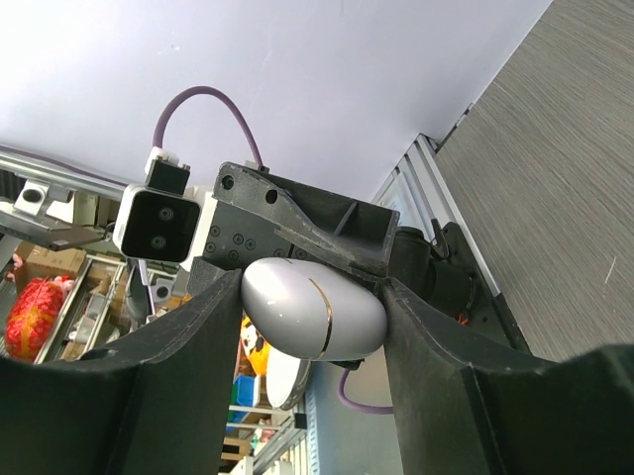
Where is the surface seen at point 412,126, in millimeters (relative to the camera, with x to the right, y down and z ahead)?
(161, -189, 661)

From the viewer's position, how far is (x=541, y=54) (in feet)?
1.479

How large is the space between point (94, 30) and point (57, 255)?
3.765 metres

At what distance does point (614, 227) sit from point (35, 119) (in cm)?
77.6

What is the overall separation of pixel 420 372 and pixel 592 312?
31.2cm

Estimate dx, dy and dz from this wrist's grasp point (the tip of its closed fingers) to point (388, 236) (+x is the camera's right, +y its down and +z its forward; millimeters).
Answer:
(38, -18, 43)

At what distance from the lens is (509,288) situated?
1.327ft

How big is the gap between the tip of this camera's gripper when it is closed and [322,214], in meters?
0.064

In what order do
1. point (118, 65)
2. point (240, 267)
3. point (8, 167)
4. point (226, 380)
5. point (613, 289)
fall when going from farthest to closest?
point (8, 167) → point (118, 65) → point (613, 289) → point (240, 267) → point (226, 380)

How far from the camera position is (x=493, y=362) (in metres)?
0.064

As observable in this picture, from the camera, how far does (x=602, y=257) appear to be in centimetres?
32.5

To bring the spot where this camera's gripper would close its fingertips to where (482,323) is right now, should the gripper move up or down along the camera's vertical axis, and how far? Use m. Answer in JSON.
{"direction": "down", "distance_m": 0.075}

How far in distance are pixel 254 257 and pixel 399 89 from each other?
1.618 feet

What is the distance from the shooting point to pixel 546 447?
4.6cm

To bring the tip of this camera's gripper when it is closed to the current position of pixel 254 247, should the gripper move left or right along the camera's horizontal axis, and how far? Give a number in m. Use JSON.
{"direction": "left", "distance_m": 0.033}

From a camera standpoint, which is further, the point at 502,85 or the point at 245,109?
the point at 245,109

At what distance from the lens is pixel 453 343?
0.259 feet

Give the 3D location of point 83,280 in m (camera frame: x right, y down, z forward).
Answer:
(-2.195, 0.407, 3.593)

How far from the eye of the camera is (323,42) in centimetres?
55.4

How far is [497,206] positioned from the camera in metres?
0.452

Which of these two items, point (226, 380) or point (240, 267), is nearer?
point (226, 380)

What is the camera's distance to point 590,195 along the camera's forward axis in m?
0.350

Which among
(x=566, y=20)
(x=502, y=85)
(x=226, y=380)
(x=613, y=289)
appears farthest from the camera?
(x=502, y=85)

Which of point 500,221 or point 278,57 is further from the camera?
point 278,57

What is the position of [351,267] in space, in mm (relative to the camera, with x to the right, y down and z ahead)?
(12, 11, 138)

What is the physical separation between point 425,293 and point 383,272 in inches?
10.86

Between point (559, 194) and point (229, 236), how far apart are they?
33.3 centimetres
